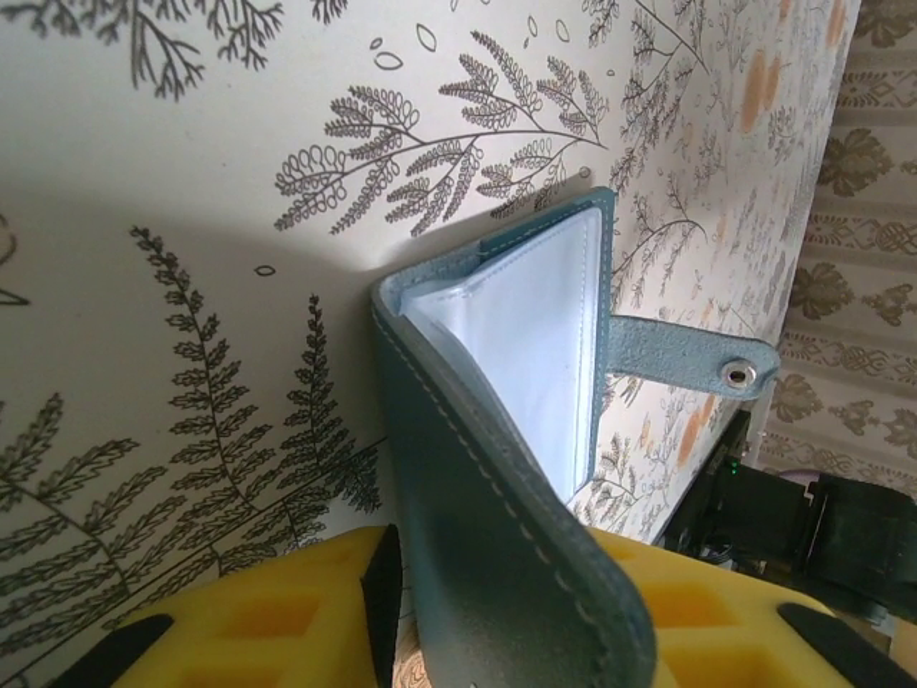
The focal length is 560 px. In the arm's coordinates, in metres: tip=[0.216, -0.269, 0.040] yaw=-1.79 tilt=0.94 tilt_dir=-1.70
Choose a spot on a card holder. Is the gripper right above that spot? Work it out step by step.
Card holder: pixel (502, 340)
Spot straight below the gripper: (436, 530)
Error right in the picture ~ 0.039 m
Error up in the picture ~ 0.020 m
Picture right, in the arm's axes = (cos(yaw), sin(yaw)) = (cos(-1.79), sin(-1.79)) = (-0.217, -0.976)
Picture up, in the arm's axes = (-sin(yaw), cos(yaw)) = (0.976, -0.217)
Move = error right * picture right + error up * picture up = 0.039 * (-0.217, -0.976) + 0.020 * (0.976, -0.217) = (0.011, -0.042) m
New position = tip + move = (0.216, -0.269) + (0.011, -0.042) = (0.227, -0.311) m
Distance to move = sqrt(0.011**2 + (-0.042)**2) = 0.043 m
Lined up (within 0.02 m)? 0.043 >= 0.02, so no
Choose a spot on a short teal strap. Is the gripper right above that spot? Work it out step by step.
Short teal strap: pixel (654, 350)
Spot straight below the gripper: (436, 530)
Error right in the picture ~ 0.102 m
Error up in the picture ~ 0.000 m
Picture right, in the arm's axes = (cos(yaw), sin(yaw)) = (cos(-1.79), sin(-1.79)) = (-0.217, -0.976)
Picture up, in the arm's axes = (-sin(yaw), cos(yaw)) = (0.976, -0.217)
Move = error right * picture right + error up * picture up = 0.102 * (-0.217, -0.976) + 0.000 * (0.976, -0.217) = (-0.022, -0.100) m
New position = tip + move = (0.216, -0.269) + (-0.022, -0.100) = (0.194, -0.369) m
Distance to move = sqrt((-0.022)**2 + (-0.100)**2) = 0.102 m
Lined up (within 0.02 m)? 0.102 >= 0.02, so no
